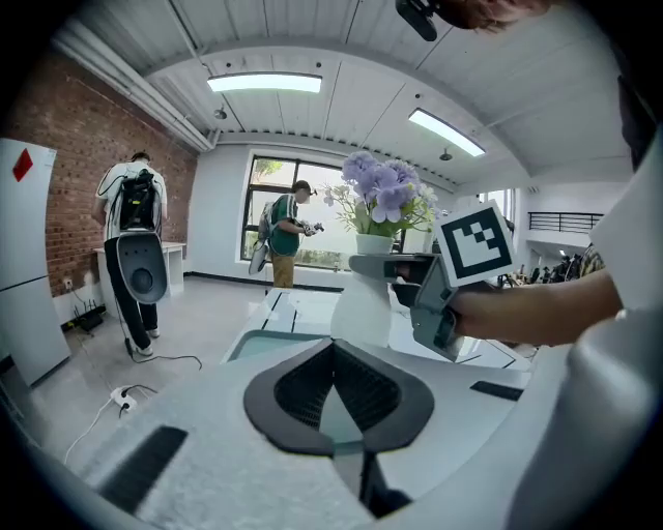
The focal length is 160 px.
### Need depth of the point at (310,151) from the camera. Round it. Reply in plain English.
Maybe 2.6 m.

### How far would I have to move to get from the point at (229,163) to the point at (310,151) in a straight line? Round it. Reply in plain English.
I'd say 1.6 m.

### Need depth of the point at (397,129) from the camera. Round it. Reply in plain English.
It's 1.9 m away.

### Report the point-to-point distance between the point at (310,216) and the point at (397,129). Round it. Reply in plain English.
Somewhere around 2.2 m.

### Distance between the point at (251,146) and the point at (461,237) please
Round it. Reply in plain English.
About 3.5 m.

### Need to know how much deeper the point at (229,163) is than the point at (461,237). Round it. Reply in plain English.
Estimated 2.2 m.

